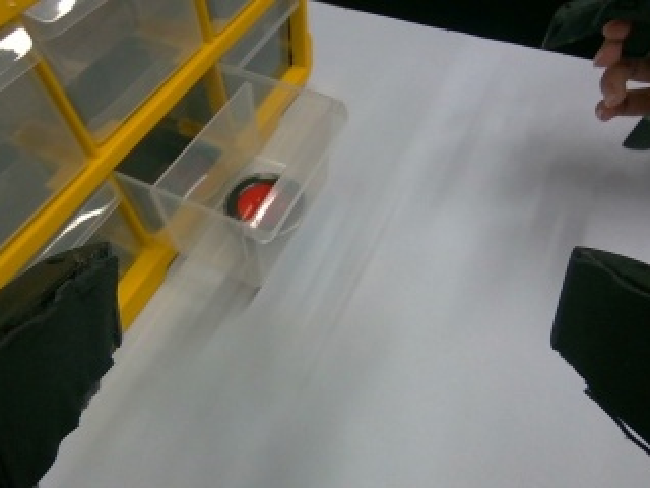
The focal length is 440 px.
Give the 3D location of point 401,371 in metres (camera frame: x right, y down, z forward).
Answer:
(0.050, 0.085, 0.299)

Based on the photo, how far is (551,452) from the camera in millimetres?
274

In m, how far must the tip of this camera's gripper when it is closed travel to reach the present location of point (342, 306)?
0.216

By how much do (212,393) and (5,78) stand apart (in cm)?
21.3

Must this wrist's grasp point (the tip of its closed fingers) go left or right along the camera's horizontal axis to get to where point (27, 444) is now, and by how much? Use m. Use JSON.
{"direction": "left", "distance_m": 0.042}

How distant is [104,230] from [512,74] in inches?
16.73

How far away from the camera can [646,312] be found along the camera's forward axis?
0.217 ft

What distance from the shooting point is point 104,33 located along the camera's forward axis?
0.226m

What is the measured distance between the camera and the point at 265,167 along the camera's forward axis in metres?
0.384

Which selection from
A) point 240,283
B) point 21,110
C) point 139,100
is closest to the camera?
point 21,110

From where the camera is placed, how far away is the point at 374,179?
1.289 ft

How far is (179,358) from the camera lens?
11.90 inches

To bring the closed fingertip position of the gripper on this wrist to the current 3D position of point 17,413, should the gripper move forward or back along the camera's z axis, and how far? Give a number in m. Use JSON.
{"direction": "back", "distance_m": 0.058}

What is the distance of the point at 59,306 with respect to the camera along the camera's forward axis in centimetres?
6.2

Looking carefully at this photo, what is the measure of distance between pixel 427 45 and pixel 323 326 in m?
0.354

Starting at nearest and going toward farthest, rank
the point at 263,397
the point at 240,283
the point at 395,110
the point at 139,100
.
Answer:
the point at 139,100, the point at 263,397, the point at 240,283, the point at 395,110

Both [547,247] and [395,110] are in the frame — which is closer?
[547,247]

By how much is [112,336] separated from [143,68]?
230 mm

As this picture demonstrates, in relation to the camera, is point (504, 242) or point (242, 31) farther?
point (504, 242)

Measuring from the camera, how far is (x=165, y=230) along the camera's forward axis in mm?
294

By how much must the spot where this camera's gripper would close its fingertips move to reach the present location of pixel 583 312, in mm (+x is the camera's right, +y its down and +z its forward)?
(42, 4, -37)

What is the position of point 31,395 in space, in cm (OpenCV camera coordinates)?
(-4.1, 2.1, 5.8)

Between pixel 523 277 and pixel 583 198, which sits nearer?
pixel 523 277

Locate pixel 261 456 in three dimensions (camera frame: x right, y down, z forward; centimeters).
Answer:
(-4.0, 13.1, 26.9)

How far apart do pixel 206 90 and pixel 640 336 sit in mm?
318

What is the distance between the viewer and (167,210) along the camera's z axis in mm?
266

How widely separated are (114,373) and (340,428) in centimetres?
15.8
